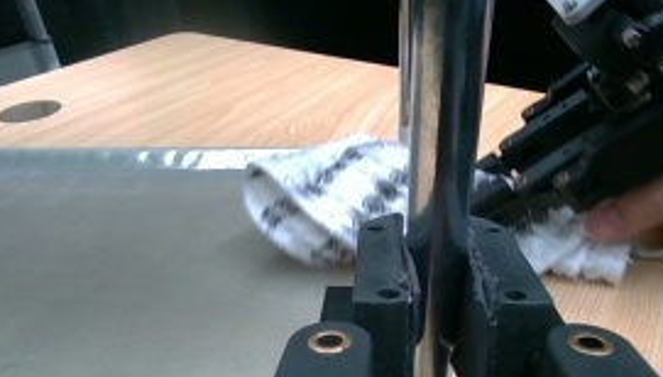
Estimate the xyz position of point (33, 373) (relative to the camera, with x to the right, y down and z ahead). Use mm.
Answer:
(-124, 78, 227)

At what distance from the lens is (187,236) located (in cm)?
30.9

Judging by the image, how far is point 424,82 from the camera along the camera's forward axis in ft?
0.26

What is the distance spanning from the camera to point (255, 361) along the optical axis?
0.736 ft

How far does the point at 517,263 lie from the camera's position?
8.5 centimetres

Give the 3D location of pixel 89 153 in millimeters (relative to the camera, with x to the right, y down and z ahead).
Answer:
(-176, -25, 407)

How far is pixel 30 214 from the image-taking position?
34.0cm

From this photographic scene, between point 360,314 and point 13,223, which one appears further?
point 13,223

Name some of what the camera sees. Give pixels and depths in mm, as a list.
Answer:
- cloth [333, 197]: 263 mm

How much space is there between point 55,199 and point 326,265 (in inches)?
7.58

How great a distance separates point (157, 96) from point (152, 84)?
0.126 ft

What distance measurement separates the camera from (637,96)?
20.9 cm

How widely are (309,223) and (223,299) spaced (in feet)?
0.18

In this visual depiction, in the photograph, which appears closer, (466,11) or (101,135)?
(466,11)

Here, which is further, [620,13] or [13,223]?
[13,223]

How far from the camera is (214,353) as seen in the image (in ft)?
0.75

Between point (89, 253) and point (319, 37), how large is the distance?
1145 millimetres

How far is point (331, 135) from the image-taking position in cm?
41.3
